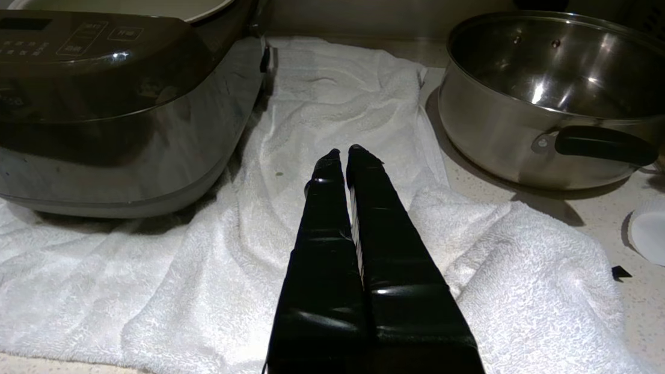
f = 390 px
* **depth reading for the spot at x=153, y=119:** 28.6 centimetres
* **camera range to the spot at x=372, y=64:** 59.2 centimetres
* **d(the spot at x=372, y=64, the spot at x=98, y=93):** 41.8 centimetres
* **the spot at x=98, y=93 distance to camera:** 25.9 centimetres
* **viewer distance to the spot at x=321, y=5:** 62.5 centimetres
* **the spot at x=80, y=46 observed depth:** 25.8 centimetres
